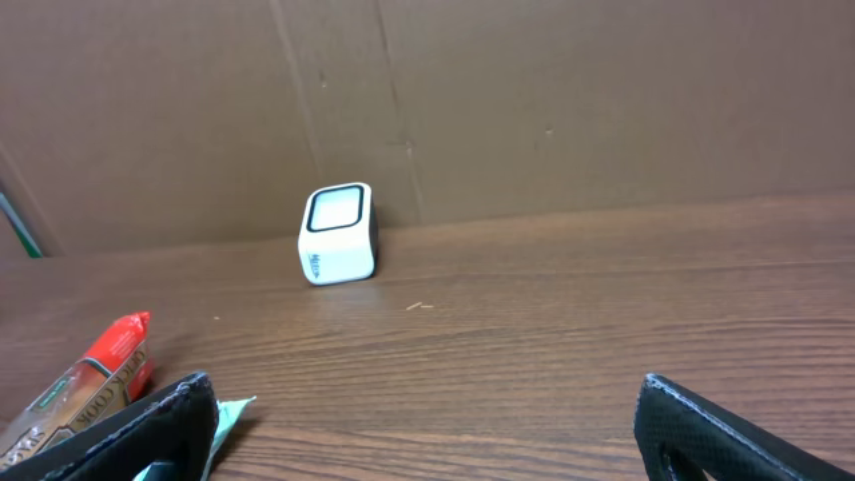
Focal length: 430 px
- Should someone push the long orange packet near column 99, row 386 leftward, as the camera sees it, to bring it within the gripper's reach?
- no
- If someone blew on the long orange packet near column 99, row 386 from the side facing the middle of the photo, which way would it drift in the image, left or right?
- left
